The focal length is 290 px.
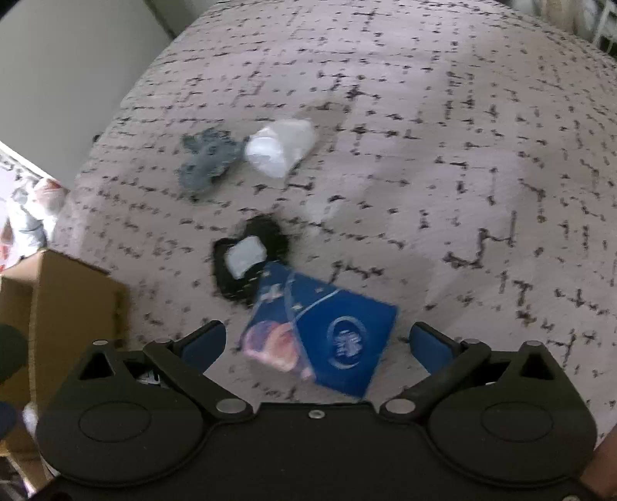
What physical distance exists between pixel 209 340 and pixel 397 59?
0.264 meters

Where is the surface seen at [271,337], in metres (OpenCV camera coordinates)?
(-0.022, 0.041, 0.136)

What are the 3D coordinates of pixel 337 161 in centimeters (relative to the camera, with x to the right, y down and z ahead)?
(1.4, -6.5, 19.3)

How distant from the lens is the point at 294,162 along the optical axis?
0.617 ft

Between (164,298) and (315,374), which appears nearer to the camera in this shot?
(315,374)

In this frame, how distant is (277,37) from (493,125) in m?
0.254

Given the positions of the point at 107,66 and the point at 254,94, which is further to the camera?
the point at 107,66

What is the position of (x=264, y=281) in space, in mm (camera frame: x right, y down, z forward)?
(-26, 14, 144)

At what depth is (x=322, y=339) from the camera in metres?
0.131

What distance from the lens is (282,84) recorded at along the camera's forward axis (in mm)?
236

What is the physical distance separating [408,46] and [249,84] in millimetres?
163

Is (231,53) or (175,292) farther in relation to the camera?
(231,53)

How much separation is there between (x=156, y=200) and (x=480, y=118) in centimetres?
27.9

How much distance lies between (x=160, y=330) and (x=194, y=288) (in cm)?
4.6

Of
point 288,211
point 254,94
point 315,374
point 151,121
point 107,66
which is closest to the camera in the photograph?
point 315,374

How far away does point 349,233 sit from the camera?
0.561 ft

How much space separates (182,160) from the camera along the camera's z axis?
0.238 metres

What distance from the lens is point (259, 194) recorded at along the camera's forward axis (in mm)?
201

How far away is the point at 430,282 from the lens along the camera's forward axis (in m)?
0.149

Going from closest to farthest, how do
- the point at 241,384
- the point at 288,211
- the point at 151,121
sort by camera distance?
the point at 241,384 → the point at 288,211 → the point at 151,121

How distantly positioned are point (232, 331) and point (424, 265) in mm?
122

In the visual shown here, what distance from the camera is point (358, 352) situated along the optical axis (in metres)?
0.127

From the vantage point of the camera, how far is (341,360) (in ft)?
0.418
